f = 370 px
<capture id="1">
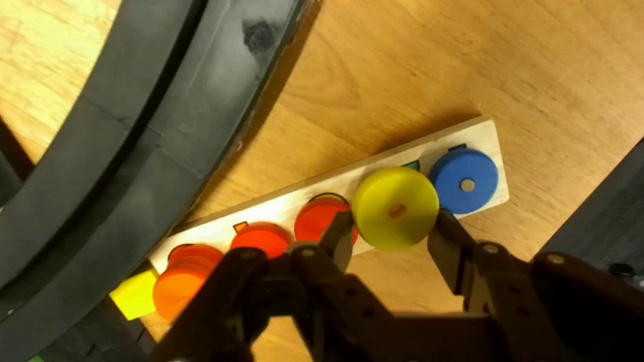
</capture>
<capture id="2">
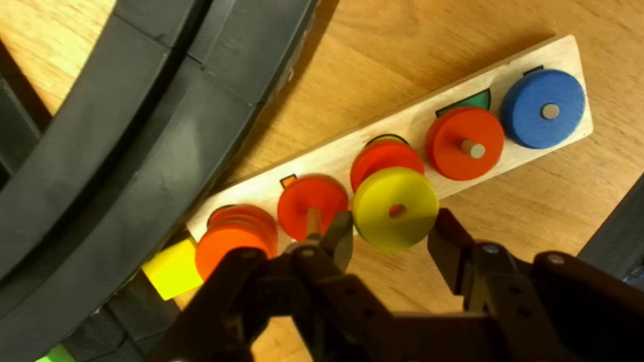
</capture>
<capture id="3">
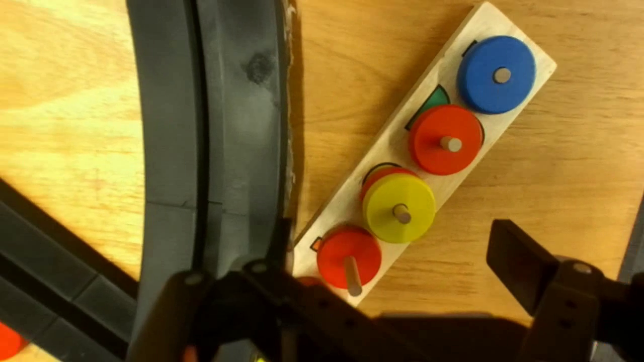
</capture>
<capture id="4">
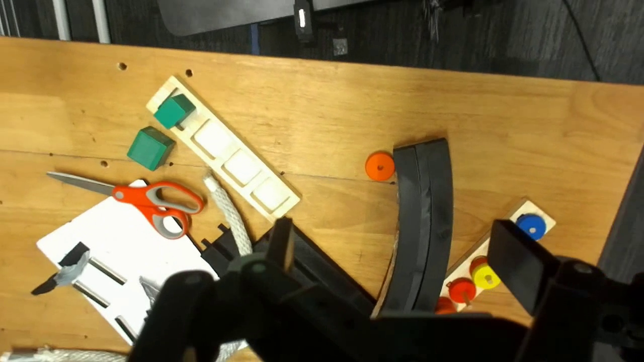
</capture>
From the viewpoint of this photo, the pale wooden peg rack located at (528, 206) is 48 cm away.
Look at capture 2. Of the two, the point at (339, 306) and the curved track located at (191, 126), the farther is the curved track located at (191, 126).
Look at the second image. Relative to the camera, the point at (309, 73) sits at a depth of 19 cm.
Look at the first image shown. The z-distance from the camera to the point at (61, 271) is 18 cm.
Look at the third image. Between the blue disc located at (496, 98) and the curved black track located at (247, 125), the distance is 12 cm.
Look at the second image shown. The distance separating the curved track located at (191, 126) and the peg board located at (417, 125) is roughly 11 cm.
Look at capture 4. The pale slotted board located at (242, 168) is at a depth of 48 cm.
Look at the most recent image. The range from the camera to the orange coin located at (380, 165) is 47 cm.
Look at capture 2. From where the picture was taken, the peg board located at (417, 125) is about 19 cm away.
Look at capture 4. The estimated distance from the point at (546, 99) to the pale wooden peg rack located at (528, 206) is 14 cm.
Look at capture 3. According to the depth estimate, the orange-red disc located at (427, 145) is 18 cm from the camera.
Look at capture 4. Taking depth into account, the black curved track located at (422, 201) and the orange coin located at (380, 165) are 7 cm apart.
